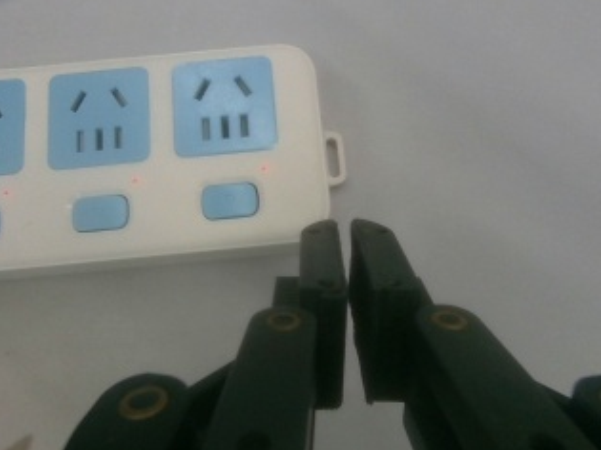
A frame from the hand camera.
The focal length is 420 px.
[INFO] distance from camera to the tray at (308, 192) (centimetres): not visible
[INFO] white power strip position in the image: (107, 161)
